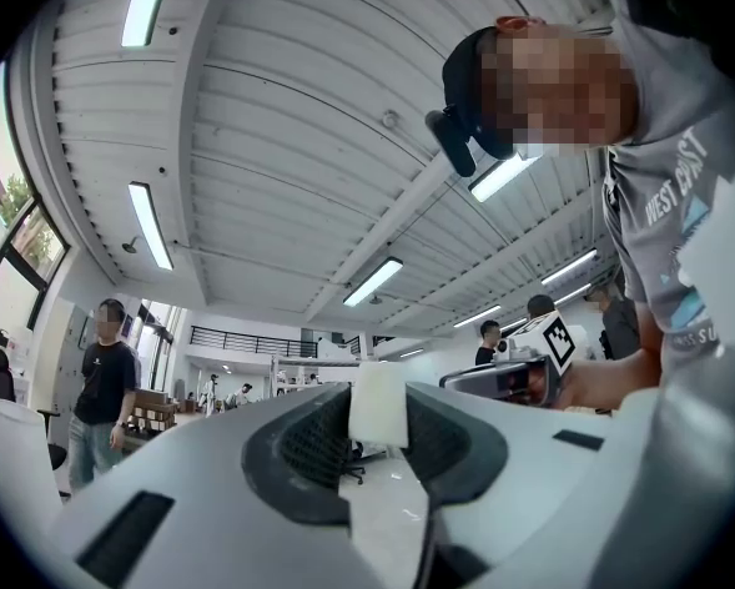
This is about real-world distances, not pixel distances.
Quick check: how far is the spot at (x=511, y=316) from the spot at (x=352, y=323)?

5.01 m

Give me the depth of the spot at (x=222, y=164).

1.15 m

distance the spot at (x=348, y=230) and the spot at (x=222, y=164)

1.39 m

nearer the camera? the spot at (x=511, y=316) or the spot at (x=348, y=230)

the spot at (x=348, y=230)

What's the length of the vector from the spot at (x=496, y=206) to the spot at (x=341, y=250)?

1.94 m

